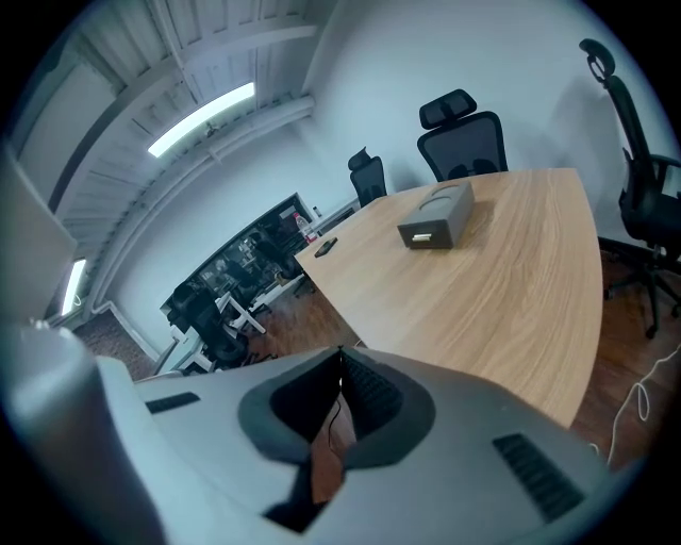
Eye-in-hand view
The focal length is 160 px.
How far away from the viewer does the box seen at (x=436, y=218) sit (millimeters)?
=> 272 mm
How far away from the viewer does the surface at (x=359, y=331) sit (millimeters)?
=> 257 mm
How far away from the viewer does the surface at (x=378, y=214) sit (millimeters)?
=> 796 mm
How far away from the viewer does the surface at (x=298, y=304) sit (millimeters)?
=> 2187 mm
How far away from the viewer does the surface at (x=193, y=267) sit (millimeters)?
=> 2279 mm
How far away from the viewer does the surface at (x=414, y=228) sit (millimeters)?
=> 319 mm
